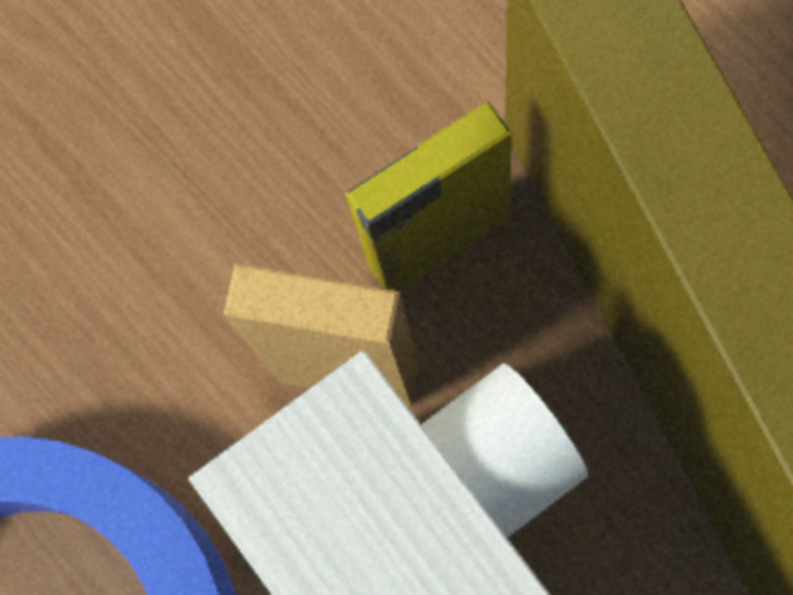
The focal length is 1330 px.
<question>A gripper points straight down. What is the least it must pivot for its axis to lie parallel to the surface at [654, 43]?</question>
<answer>90 deg</answer>
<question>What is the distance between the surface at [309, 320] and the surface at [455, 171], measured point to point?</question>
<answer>0.05 m</answer>
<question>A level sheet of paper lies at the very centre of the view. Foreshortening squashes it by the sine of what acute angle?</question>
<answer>75 deg</answer>
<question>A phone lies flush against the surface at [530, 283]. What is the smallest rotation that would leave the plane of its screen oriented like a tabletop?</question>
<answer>0 deg</answer>
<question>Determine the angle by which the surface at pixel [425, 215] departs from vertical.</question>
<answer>0 deg</answer>
